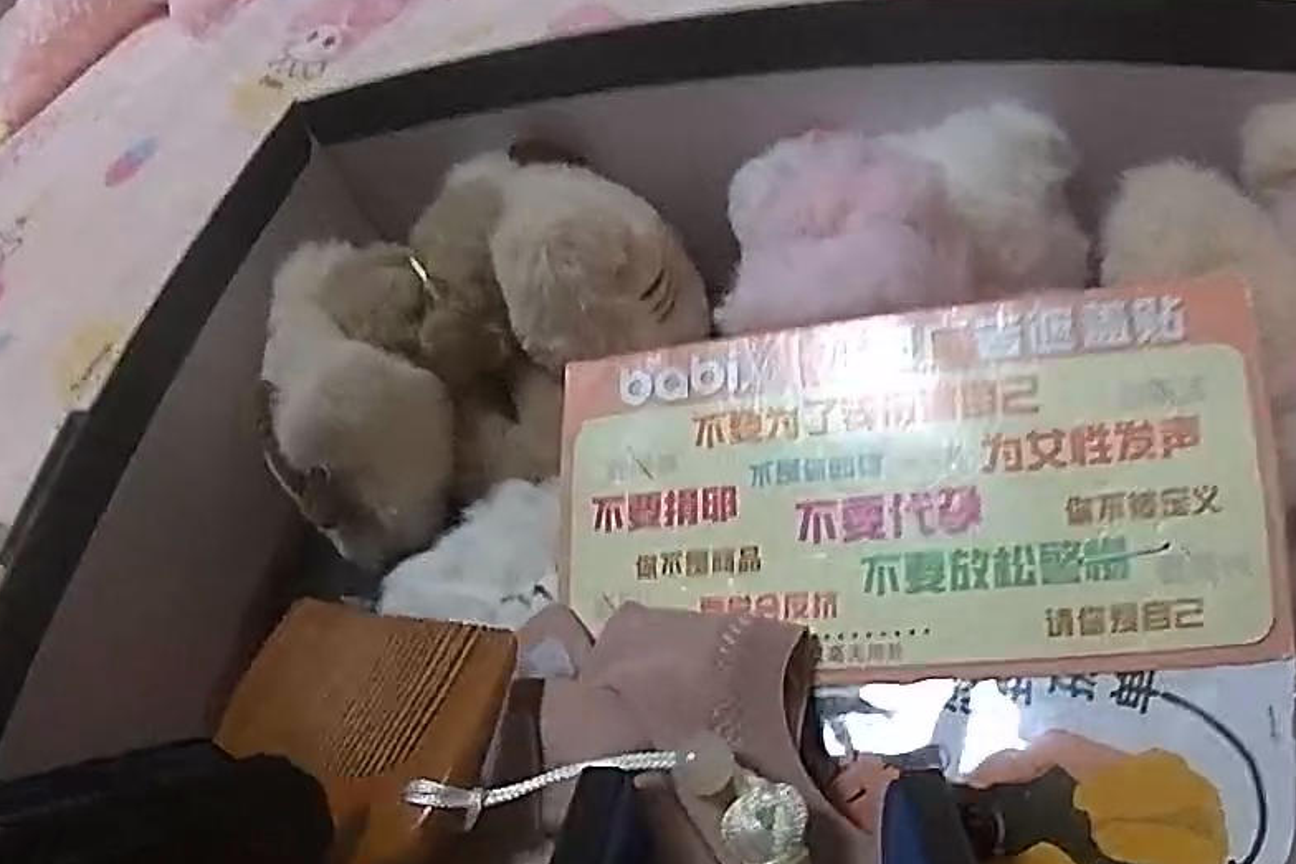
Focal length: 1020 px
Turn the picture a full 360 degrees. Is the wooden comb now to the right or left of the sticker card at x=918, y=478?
Left
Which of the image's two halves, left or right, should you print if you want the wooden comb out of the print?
Right
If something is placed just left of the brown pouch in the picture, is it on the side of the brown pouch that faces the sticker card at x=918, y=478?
No
